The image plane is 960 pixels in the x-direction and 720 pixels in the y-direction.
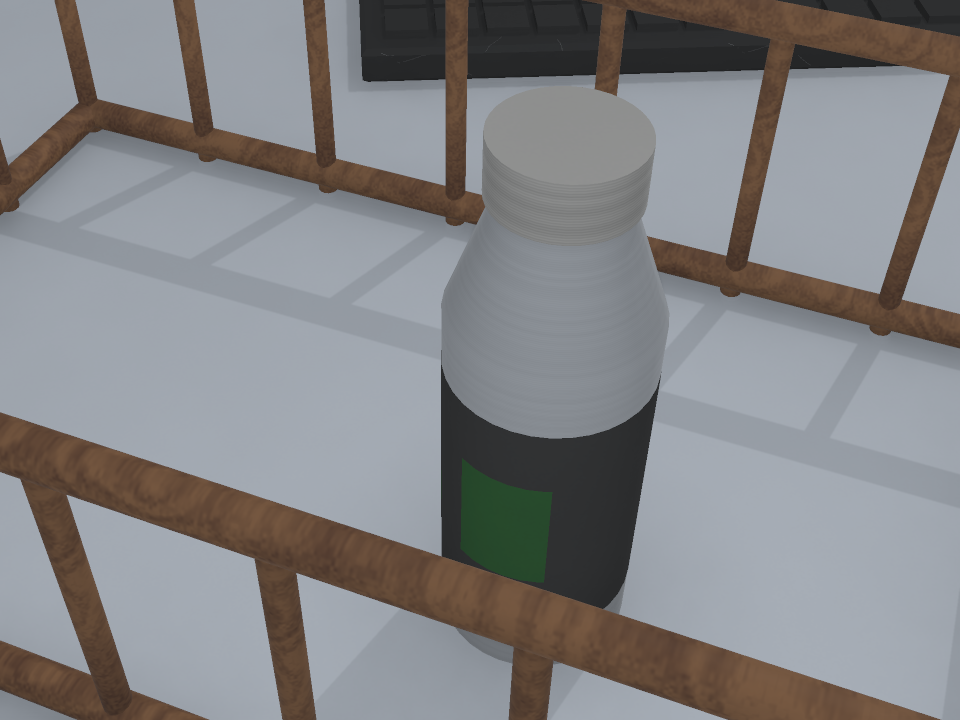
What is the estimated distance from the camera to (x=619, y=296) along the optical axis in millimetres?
227

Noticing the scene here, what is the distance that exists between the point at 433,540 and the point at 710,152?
19.7cm

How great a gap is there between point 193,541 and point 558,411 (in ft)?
0.418

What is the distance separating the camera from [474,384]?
24.0 centimetres

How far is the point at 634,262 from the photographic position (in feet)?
0.748

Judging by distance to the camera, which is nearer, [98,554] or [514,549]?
[514,549]

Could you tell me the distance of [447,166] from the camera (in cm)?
40.0

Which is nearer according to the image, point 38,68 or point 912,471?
point 912,471

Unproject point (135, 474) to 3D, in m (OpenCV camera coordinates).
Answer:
(-0.057, 0.019, 0.209)

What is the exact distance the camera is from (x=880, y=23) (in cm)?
32.0

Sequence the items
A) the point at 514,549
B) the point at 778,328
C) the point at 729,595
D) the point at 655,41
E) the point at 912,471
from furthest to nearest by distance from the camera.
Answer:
the point at 655,41 → the point at 778,328 → the point at 912,471 → the point at 729,595 → the point at 514,549

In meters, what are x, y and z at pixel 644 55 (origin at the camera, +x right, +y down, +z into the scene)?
(0.062, -0.115, 0.476)

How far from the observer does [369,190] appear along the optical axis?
41.6 centimetres

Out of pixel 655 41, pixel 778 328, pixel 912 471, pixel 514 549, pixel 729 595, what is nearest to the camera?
pixel 514 549

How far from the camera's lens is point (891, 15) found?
48.5 cm

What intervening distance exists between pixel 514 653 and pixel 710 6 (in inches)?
7.77

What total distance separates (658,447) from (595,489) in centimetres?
9.6

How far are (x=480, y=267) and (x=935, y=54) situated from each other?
0.154 metres

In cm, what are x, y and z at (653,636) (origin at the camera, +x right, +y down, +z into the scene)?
(2.6, 4.1, 18.9)

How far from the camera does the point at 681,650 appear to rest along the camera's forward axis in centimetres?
18.7

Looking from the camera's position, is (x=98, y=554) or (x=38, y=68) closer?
(x=98, y=554)

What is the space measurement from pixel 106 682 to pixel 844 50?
0.234 metres

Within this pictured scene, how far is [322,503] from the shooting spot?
0.330 metres
